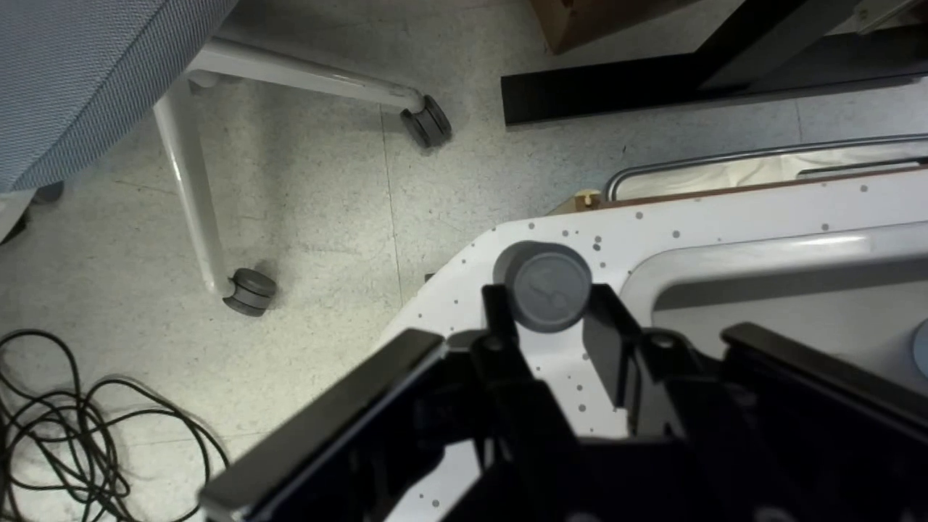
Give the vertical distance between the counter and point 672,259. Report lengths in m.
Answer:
0.000
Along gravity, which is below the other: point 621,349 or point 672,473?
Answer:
point 621,349
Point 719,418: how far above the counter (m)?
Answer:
0.143
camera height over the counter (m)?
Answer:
0.235
